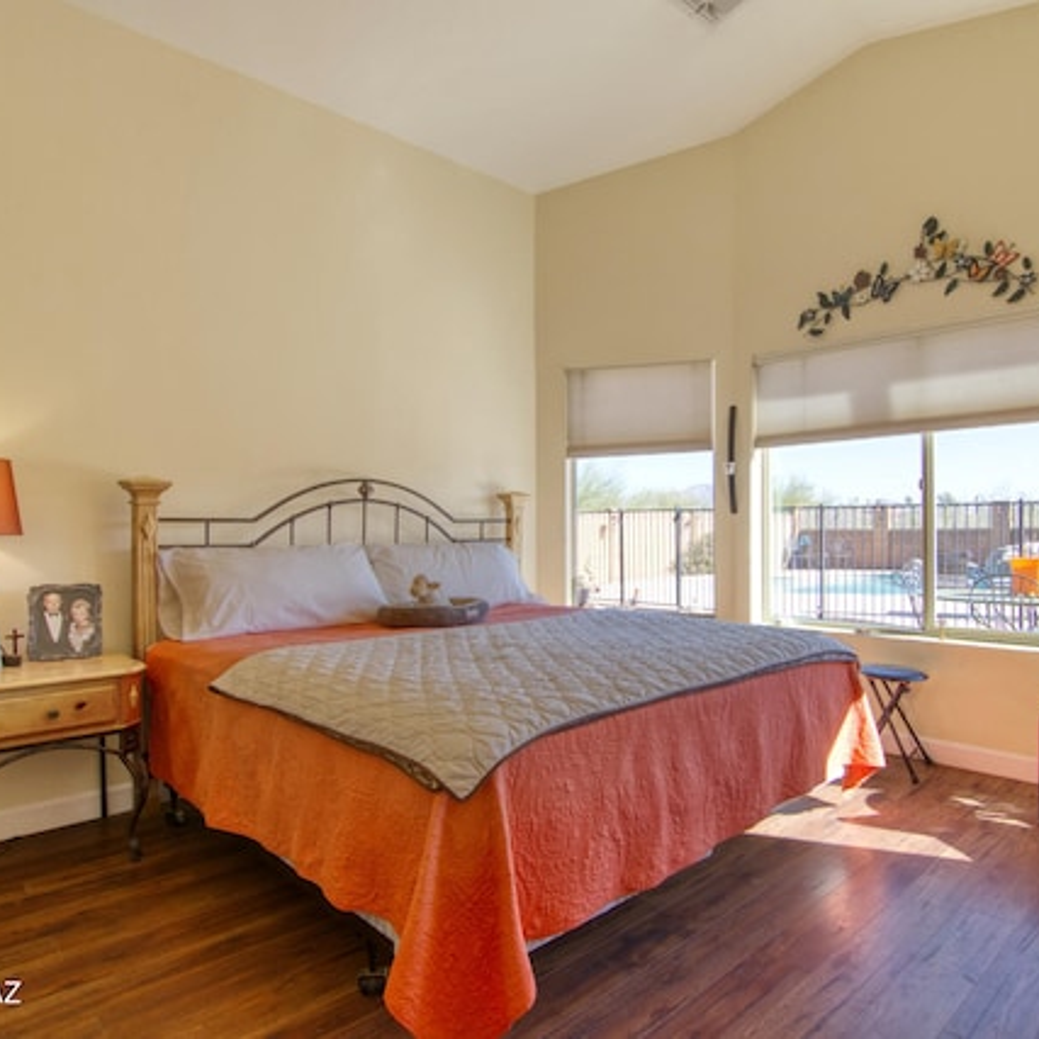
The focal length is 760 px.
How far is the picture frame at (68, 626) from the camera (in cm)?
280.7
